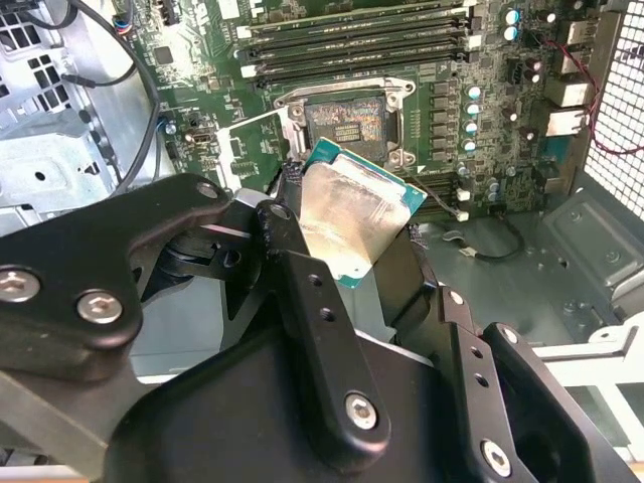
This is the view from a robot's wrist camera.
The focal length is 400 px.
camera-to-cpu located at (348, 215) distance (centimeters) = 14.3
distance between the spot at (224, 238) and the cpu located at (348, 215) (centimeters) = 5.2
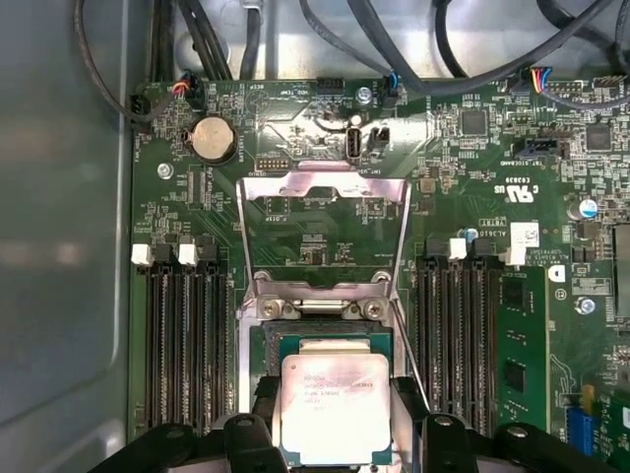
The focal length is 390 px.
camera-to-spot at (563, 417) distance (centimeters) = 17.5
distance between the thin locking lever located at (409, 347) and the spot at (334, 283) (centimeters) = 4.4
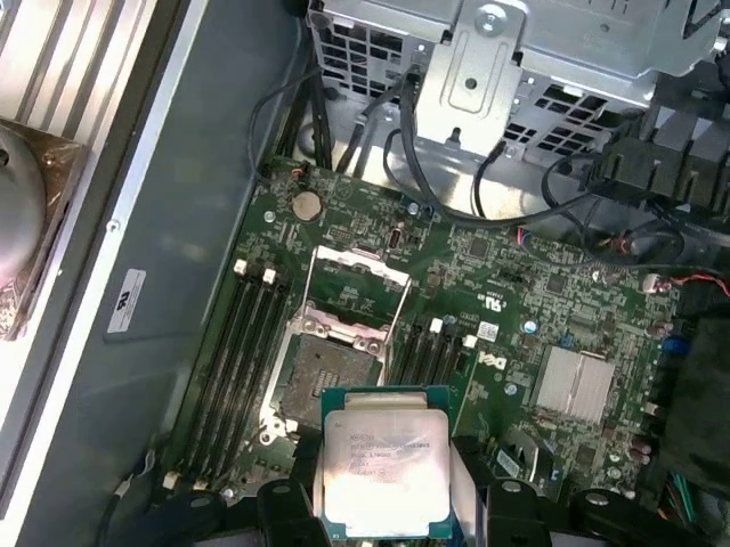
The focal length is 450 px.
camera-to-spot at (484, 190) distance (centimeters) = 33.0
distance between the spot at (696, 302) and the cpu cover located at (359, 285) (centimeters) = 22.1
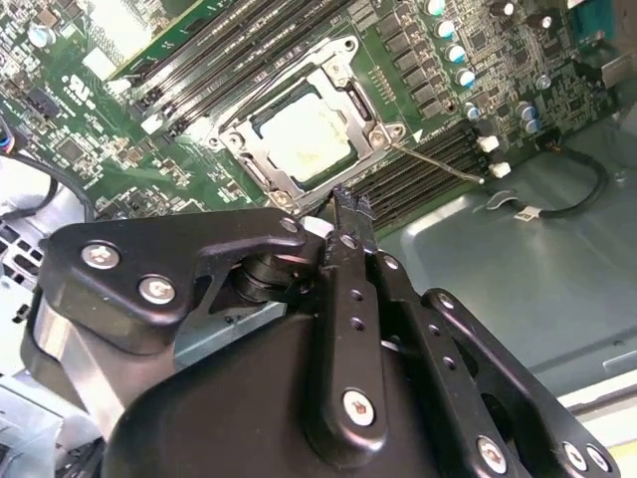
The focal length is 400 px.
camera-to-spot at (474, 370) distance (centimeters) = 10.2
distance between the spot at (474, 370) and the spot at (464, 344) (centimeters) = 0.7
